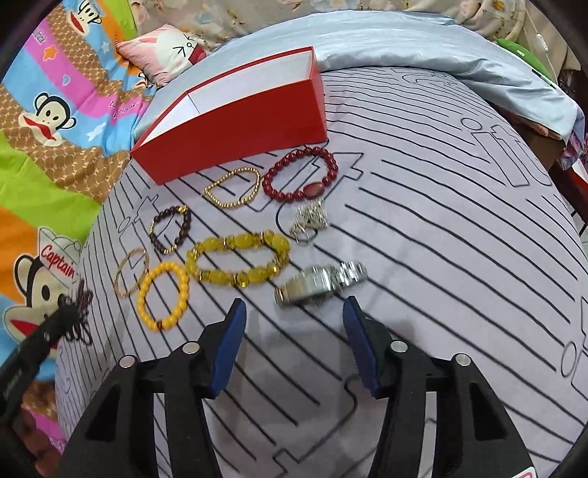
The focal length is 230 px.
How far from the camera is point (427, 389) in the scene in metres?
0.061

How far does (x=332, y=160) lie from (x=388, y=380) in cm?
16.5

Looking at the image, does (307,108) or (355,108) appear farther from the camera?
(355,108)

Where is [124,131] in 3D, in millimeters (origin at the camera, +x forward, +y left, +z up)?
(391, 426, 288)

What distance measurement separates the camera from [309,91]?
0.157 metres

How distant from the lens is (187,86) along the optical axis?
425 millimetres

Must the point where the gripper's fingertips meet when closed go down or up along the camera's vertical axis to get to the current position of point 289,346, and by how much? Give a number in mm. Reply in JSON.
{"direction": "down", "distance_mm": 21}

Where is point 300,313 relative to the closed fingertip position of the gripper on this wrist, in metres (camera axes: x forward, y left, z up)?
(0.003, -0.002, -0.003)

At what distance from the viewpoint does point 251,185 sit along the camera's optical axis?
198 millimetres

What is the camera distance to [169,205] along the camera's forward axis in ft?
0.745

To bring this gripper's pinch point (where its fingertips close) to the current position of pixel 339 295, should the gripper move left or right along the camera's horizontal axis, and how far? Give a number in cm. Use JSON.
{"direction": "right", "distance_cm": 2.5}

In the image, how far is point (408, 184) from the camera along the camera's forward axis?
151 millimetres

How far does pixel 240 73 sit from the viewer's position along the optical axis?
27.6 centimetres

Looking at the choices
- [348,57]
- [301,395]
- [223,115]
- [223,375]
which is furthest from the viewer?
[348,57]

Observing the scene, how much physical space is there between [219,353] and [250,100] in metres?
0.189

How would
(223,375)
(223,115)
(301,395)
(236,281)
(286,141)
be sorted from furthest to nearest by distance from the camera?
(286,141)
(223,115)
(236,281)
(301,395)
(223,375)

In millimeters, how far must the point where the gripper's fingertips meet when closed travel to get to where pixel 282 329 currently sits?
15

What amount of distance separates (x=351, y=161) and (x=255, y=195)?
0.087 m

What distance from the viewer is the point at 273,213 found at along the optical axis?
0.575ft

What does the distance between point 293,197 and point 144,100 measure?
2.330 ft

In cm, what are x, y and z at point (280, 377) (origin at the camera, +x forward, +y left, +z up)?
(11.6, 0.8, -7.5)

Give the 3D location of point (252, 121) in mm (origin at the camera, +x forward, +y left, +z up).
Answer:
(184, 39, 116)

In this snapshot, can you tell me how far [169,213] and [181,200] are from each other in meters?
0.020

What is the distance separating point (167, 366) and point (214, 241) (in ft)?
0.404

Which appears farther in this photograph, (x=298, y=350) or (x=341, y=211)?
(x=341, y=211)

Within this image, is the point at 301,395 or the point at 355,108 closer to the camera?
the point at 301,395

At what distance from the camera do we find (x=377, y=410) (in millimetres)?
92
